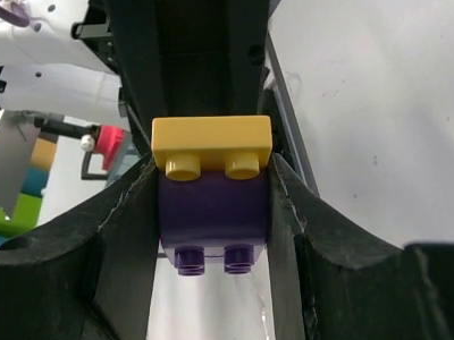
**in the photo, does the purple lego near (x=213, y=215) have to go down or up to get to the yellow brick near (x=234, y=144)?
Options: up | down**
up

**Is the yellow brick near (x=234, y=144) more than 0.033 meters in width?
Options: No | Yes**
No

